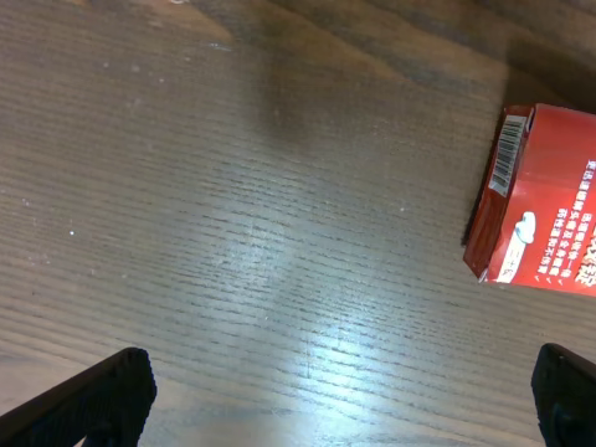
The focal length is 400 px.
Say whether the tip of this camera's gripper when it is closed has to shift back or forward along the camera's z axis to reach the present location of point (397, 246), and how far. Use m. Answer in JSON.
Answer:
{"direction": "forward", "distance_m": 0.095}

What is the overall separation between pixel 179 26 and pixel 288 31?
0.045 m

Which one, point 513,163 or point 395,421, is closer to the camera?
point 513,163

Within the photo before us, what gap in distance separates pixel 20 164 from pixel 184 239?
8.1 cm

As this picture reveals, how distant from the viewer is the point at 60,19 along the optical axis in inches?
6.86

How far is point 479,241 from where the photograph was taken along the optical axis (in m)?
0.167

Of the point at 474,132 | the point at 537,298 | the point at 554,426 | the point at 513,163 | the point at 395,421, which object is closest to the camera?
the point at 554,426

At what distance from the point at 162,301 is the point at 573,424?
0.183 m

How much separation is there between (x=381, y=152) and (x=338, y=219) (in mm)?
37

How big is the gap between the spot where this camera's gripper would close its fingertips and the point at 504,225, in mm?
94

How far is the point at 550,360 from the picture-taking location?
8.3 centimetres

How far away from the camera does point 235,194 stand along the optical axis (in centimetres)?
19.0

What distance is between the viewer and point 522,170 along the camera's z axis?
0.141 metres

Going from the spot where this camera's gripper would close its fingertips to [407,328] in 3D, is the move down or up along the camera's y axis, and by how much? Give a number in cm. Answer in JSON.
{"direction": "down", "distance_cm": 2.0}

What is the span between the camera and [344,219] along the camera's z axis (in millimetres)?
188

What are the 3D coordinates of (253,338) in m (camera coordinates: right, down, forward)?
(-0.023, 0.060, 0.213)

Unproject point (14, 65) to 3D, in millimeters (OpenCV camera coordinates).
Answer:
(-121, -68, 182)

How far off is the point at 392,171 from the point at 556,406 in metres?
0.117

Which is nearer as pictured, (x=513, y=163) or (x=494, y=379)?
(x=513, y=163)

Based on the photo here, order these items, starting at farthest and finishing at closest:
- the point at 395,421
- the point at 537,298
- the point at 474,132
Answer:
the point at 395,421 > the point at 537,298 > the point at 474,132

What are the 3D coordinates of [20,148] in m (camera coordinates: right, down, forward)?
(-0.126, -0.034, 0.193)

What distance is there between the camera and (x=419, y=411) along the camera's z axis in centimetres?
21.7

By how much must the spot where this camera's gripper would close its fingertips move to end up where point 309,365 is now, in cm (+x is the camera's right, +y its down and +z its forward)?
(-0.1, 4.2, 12.0)

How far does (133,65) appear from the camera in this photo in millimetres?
177

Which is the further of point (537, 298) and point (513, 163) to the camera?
point (537, 298)

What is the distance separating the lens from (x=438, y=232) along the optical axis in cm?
18.5

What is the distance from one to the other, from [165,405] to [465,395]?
6.53 inches
